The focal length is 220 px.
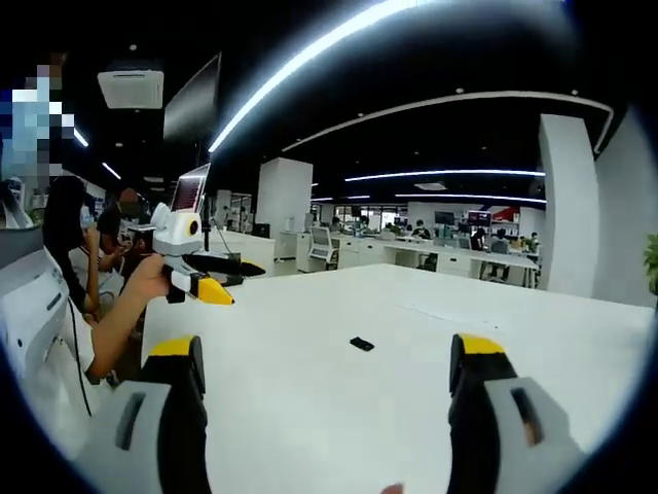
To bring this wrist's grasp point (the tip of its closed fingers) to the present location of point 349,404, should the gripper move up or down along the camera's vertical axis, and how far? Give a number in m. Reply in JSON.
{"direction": "down", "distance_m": 0.133}

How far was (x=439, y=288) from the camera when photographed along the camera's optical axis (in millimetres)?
721

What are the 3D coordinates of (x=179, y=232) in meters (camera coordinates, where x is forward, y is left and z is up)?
(0.261, 0.217, 0.020)

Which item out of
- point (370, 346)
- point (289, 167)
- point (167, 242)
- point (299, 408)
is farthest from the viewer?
point (289, 167)

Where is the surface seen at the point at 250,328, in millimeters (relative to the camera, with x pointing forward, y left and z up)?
(376, 150, -160)

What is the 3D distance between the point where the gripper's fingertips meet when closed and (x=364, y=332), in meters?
0.30

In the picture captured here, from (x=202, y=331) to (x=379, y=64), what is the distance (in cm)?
281.9

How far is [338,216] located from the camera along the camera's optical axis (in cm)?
570.6

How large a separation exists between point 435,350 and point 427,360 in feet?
0.14

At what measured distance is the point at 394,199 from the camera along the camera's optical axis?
17.563 feet

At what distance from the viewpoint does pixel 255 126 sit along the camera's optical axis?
3.65m

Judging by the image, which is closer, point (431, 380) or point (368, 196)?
point (431, 380)

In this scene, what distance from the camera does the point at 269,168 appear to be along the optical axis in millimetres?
5225

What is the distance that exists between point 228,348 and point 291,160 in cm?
551.6

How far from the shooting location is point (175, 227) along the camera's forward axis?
0.847ft

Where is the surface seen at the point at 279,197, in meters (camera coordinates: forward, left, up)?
(5.019, 1.175, 1.180)

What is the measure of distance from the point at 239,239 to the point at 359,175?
160.88 inches

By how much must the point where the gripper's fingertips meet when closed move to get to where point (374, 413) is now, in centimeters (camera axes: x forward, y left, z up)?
(6.1, -4.2, -13.6)

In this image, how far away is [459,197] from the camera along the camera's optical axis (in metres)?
4.75

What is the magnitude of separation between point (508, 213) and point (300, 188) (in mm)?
5473

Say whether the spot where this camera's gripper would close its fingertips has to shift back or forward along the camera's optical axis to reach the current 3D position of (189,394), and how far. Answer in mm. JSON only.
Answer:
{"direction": "back", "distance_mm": 75}

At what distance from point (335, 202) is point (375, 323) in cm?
552.7

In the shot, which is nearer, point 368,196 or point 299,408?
point 299,408

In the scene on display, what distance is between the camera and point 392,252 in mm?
2987

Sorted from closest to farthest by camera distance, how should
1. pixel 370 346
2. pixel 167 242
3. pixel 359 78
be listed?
pixel 167 242 → pixel 370 346 → pixel 359 78

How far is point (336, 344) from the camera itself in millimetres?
350

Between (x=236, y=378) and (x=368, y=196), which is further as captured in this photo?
(x=368, y=196)
